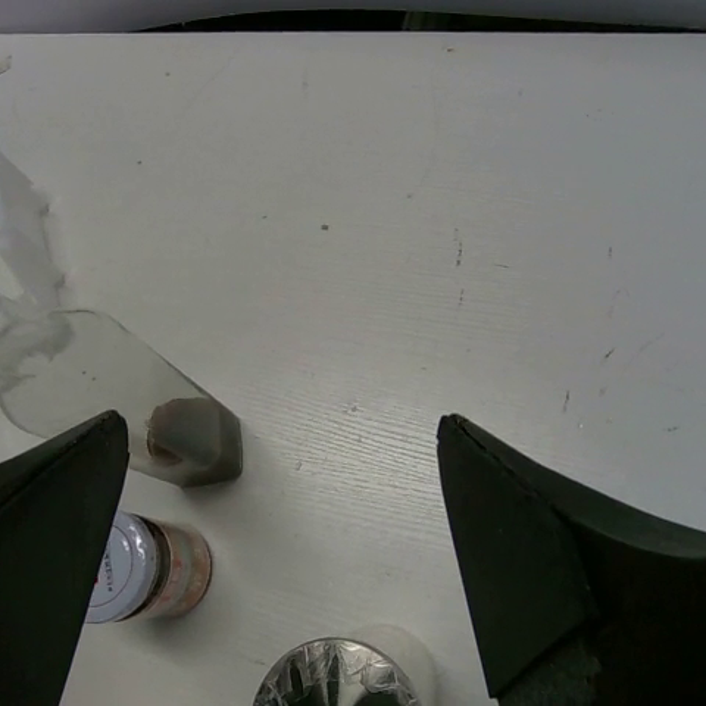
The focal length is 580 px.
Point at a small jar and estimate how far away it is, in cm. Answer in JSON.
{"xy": [153, 574], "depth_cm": 32.0}
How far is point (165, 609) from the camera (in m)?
0.355
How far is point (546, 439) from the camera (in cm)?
37.8
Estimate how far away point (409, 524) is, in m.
0.379
